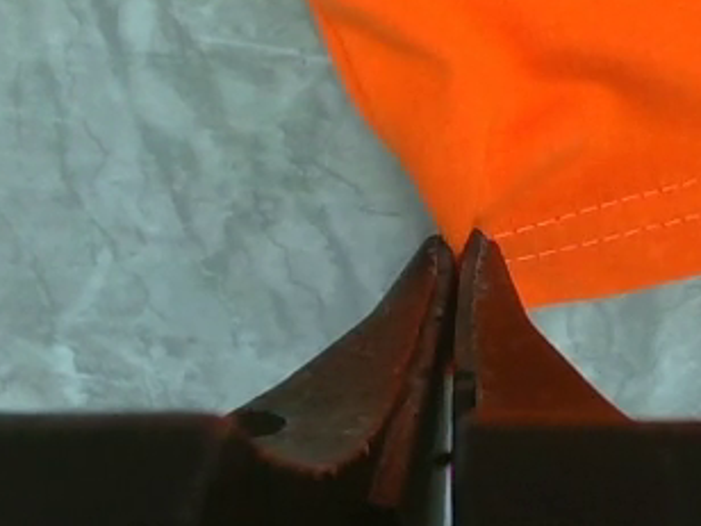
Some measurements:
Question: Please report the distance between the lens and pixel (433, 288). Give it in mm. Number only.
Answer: 120

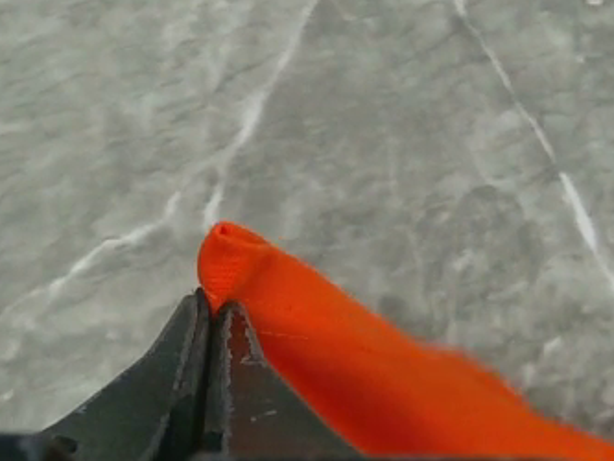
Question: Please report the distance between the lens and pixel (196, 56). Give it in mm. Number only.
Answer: 297

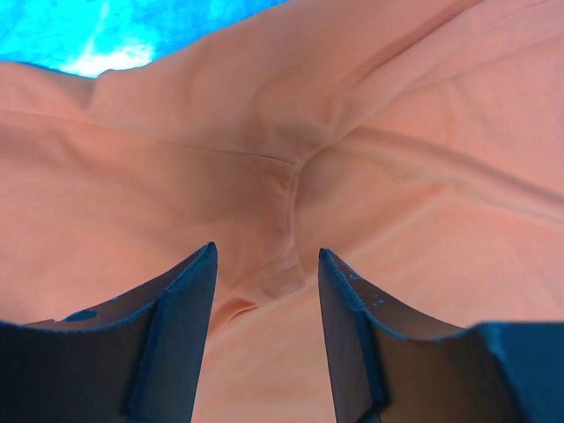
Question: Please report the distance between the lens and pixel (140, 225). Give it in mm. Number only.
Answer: 182

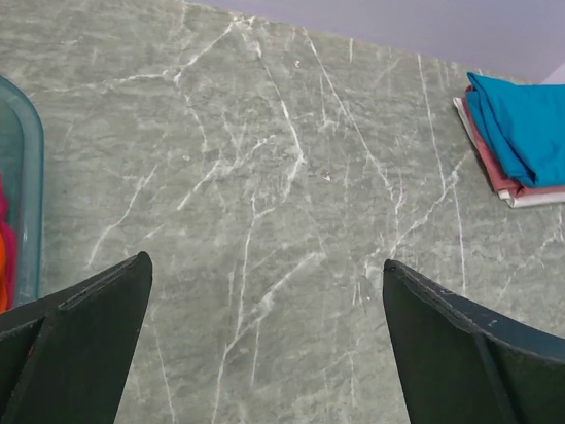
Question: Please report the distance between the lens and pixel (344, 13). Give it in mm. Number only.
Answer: 648

